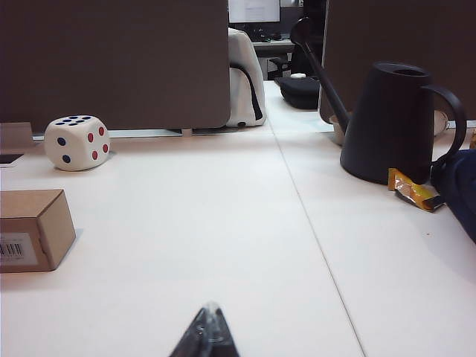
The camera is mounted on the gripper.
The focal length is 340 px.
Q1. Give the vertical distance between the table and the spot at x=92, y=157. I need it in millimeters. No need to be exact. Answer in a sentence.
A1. Measured up from the table, the spot at x=92, y=157 is at 22 millimetres.

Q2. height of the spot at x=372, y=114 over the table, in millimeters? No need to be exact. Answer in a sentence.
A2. Measured up from the table, the spot at x=372, y=114 is at 104 millimetres.

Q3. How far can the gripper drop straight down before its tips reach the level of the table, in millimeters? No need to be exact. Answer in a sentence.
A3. The tool tip's height over the table is 170 millimetres.

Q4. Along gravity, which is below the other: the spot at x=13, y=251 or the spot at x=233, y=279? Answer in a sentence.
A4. Of the spot at x=13, y=251 and the spot at x=233, y=279, the spot at x=233, y=279 is lower.

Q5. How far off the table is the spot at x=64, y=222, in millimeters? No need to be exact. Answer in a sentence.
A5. Relative to the table, the height of the spot at x=64, y=222 is 33 millimetres.

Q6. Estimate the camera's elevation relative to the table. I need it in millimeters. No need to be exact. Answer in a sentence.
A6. The lens's height over the table is 245 millimetres.

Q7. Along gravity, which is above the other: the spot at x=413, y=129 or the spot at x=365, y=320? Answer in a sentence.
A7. Of the spot at x=413, y=129 and the spot at x=365, y=320, the spot at x=413, y=129 is higher.

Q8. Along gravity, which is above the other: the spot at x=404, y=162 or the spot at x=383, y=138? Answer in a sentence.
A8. The one that's higher is the spot at x=383, y=138.

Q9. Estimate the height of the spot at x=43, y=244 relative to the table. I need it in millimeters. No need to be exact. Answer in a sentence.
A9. Relative to the table, the height of the spot at x=43, y=244 is 35 millimetres.

